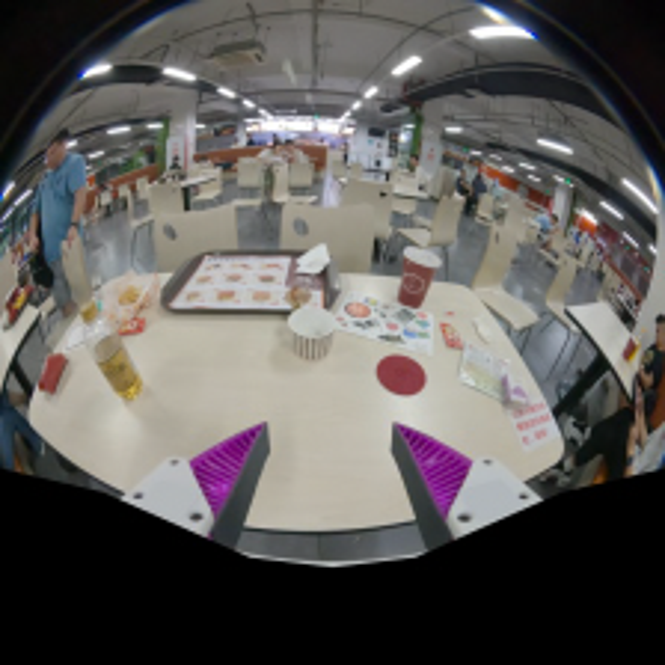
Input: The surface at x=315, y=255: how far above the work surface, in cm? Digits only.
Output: 3.0
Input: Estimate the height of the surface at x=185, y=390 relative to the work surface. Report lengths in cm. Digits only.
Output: 0.0
